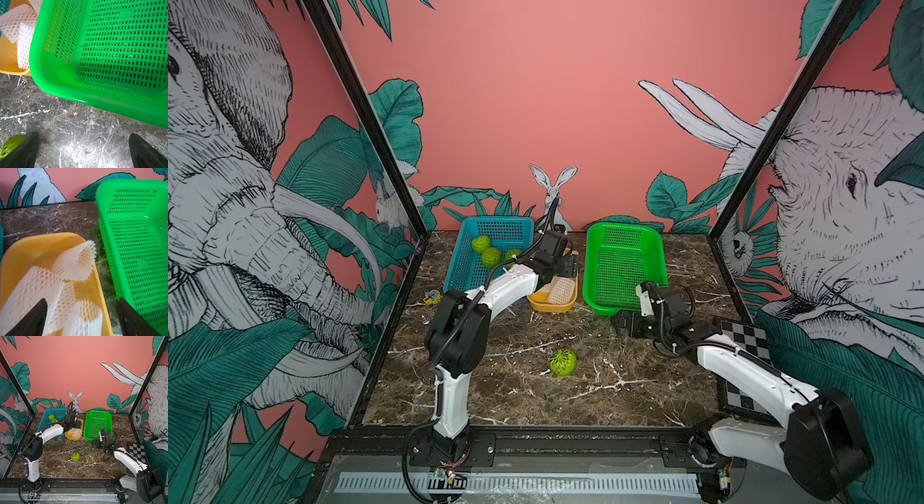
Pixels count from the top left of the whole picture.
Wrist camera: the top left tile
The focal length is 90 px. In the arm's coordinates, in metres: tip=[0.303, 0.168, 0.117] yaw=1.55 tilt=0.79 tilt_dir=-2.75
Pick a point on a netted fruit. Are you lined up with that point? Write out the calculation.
Netted fruit: pixel (10, 145)
Where the gripper would land, going straight down: (101, 126)
Gap right in the image ≈ -0.189 m
Gap up in the image ≈ -0.041 m
Image right, in the arm's axes = (cos(yaw), sin(yaw)) = (cos(1.55), sin(1.55)) = (0.021, 1.000)
Image up, in the arm's axes = (-sin(yaw), cos(yaw)) = (-1.000, 0.021)
Move = gap right * image right + gap up * image up = -0.189 * (0.021, 1.000) + (-0.041) * (-1.000, 0.021) = (0.037, -0.190) m
Target = tip + move = (0.303, 0.168) + (0.037, -0.190) = (0.340, -0.022) m
Length of the move = sqrt(0.037^2 + (-0.190)^2) = 0.194 m
Lined up (within 0.02 m)? 0.194 >= 0.02, so no
